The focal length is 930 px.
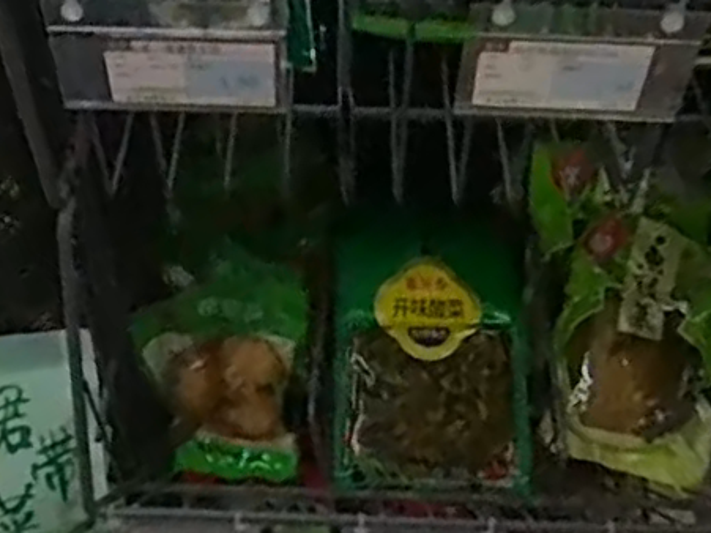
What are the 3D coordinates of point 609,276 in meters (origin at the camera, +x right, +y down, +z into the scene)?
(0.208, 0.008, 0.770)

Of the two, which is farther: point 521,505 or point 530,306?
point 530,306

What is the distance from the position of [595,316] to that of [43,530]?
1.463ft

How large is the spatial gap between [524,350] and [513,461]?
0.09 metres

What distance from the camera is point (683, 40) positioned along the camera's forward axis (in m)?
0.40

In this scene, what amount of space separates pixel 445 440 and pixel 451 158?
219 millimetres

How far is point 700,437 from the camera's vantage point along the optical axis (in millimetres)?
753

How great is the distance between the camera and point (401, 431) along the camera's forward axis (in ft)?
2.31

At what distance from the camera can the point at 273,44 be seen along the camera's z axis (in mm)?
403

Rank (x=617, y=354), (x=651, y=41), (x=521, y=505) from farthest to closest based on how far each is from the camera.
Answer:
1. (x=617, y=354)
2. (x=521, y=505)
3. (x=651, y=41)

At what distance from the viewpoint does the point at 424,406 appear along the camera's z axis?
709 mm

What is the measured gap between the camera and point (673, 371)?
2.480ft

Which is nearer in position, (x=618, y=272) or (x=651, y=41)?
(x=651, y=41)

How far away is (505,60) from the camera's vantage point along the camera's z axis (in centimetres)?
40.6

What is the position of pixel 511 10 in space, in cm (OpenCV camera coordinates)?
(6.4, -10.5, 38.4)

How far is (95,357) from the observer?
0.57 metres

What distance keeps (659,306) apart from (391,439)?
9.70 inches

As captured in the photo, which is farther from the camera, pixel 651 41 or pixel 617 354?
pixel 617 354

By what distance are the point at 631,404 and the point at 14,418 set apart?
0.47 meters

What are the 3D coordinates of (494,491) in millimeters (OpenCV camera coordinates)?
(102, 165, 687)

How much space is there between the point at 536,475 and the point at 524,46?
0.40m

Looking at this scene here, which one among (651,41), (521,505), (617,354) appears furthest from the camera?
(617,354)

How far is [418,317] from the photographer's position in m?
0.73
